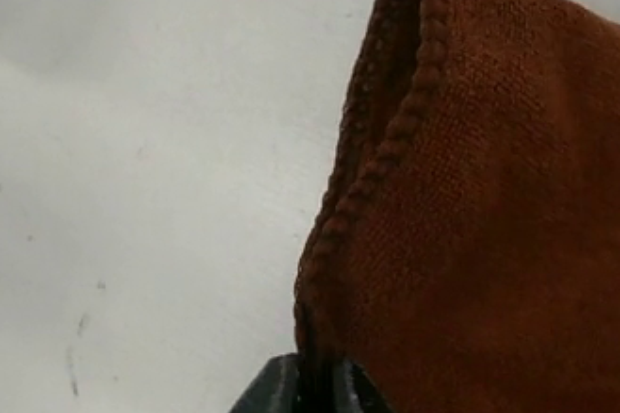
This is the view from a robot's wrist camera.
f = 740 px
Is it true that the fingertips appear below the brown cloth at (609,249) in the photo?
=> yes
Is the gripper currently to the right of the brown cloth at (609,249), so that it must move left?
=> no
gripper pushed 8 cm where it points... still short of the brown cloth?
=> no
